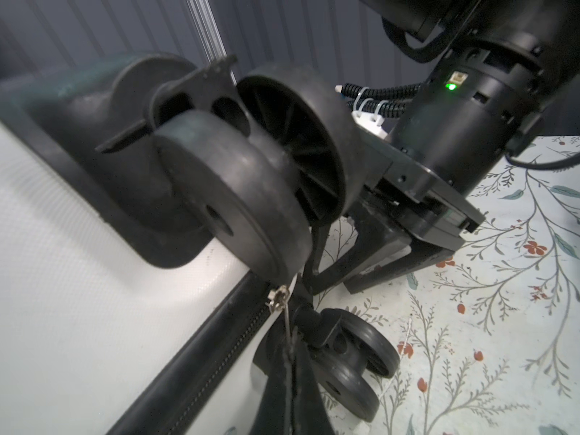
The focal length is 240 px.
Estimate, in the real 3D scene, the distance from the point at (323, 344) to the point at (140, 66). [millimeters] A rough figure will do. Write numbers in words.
One hundred sixty-three millimetres.
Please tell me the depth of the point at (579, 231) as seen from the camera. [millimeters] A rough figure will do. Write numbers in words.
Two hundred thirty millimetres.
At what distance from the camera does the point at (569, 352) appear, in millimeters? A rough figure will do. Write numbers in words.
One hundred seventy millimetres.
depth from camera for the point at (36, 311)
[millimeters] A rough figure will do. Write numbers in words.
Sixty-seven millimetres.
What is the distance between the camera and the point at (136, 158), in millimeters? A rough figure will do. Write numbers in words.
Seventy-seven millimetres.
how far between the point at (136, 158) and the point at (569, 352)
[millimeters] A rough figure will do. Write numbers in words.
Two hundred eighty-two millimetres.
